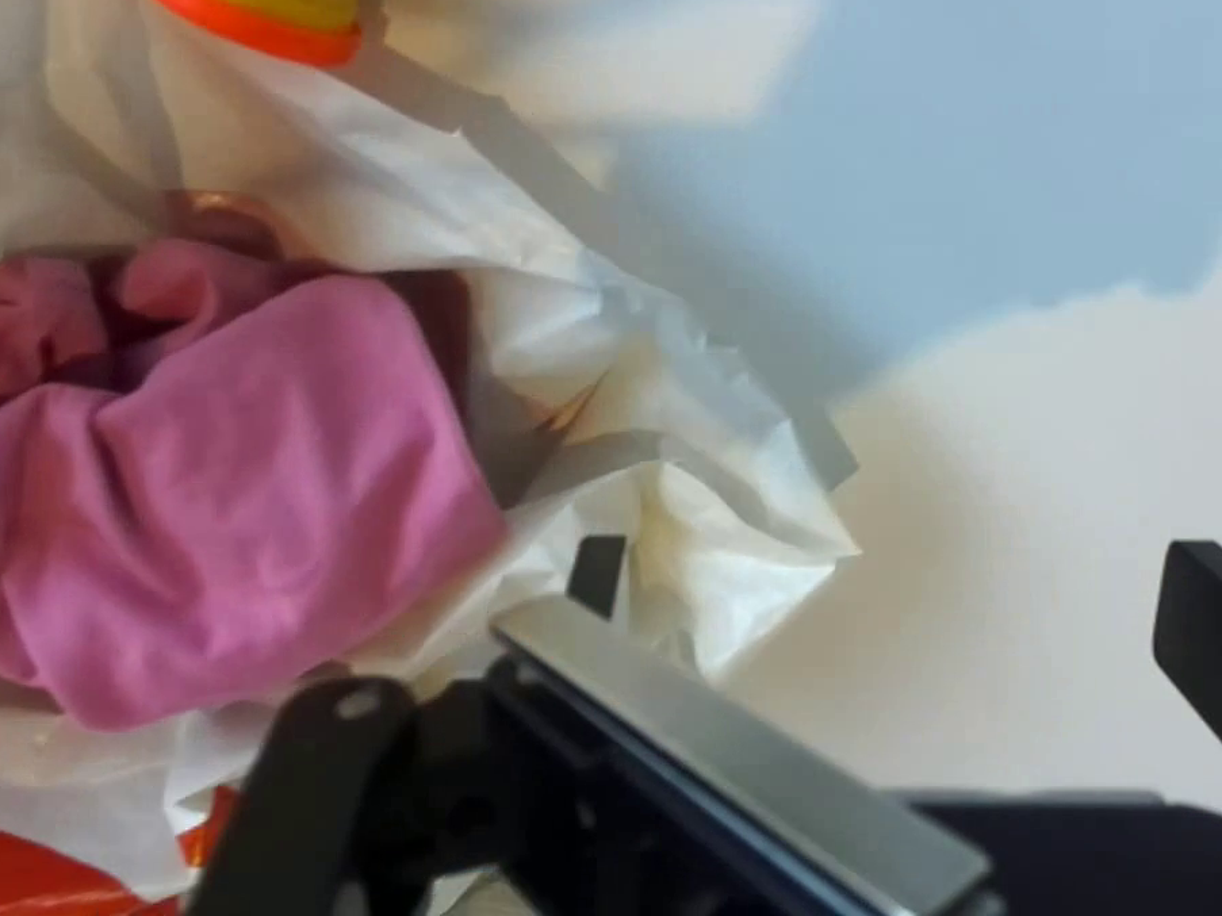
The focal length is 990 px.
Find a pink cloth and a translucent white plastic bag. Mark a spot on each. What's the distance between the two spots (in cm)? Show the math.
Pink cloth: at (160, 481), depth ≈ 24.6 cm
Translucent white plastic bag: at (46, 106), depth ≈ 22.9 cm
Gap across the image ≈ 8.9 cm
Depth gap = 24.6 − 22.9 = 1.7 cm
Total distance = √(gap across the image² + depth gap²) = √(8.9² + 1.7²) = 9.1 cm
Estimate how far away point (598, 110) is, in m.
0.274
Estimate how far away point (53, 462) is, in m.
0.242
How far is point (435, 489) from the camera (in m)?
0.265
